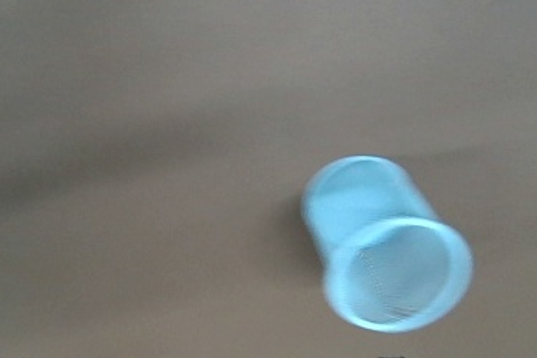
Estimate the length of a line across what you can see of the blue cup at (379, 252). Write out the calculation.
Actual span ≈ 13.3 cm
Endpoints: (314, 178), (437, 318)
Span in the image = sqrt((437 - 314)^2 + (318 - 178)^2) = 186 px
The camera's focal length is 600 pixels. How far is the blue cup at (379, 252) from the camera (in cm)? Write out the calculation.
Depth = focal length * actual span / span in the image = 600 * 13.3 / 186 = 42.9 cm
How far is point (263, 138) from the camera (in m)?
0.443
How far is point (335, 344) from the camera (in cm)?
53.2
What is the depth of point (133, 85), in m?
0.419
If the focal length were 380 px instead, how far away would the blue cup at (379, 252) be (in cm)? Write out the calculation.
Depth = focal length * actual span / span in the image = 380 * 13.3 / 186 = 27.2 cm
